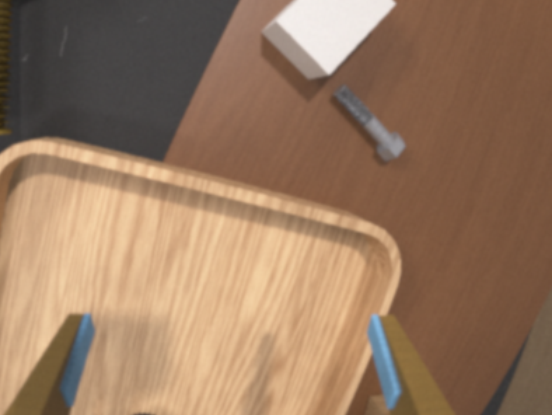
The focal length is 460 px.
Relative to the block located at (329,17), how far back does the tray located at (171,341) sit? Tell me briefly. It's 1.3 inches deeper.
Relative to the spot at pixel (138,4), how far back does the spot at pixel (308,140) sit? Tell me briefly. It's 1.2 inches deeper.
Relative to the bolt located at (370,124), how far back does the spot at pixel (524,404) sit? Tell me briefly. It's 58.2 inches deeper.
